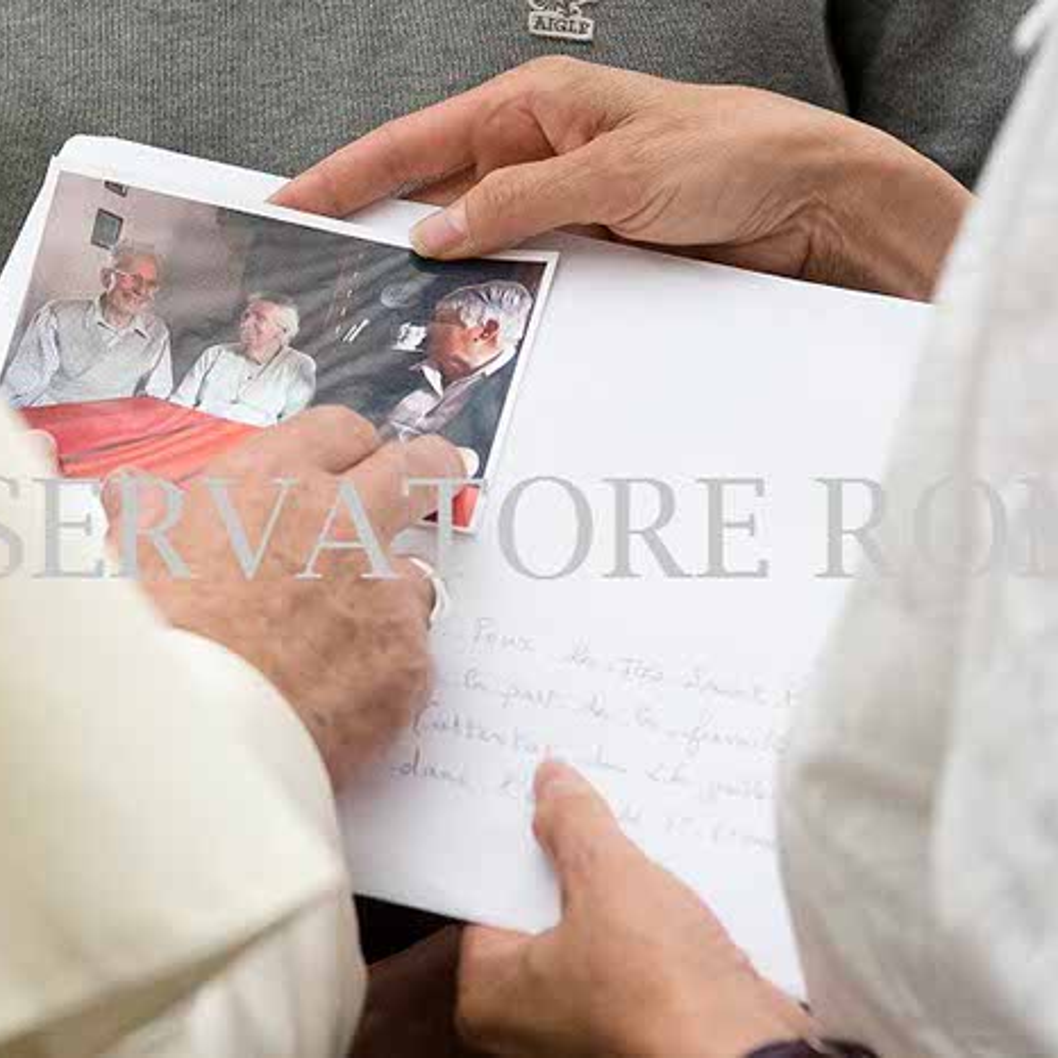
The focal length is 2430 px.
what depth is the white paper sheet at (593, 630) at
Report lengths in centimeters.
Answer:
69.6 cm
